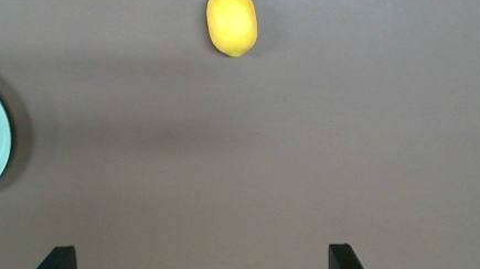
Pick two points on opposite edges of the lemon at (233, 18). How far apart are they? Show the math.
Real span ≈ 5.8 cm
Opposite edges: (207, 23), (255, 15)
Span in pixels = √((255 - 207)² + (23 - 15)²) = 49 px
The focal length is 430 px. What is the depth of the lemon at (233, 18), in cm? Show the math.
Distance = focal length × real span / span in pixels = 430 × 5.8 / 49 = 50.9 cm
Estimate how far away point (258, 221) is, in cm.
60.5
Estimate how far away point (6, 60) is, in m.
0.568
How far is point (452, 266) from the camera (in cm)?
61.3
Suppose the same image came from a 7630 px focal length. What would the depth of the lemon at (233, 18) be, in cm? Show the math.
Distance = focal length × real span / span in pixels = 7630 × 5.8 / 49 = 903.1 cm
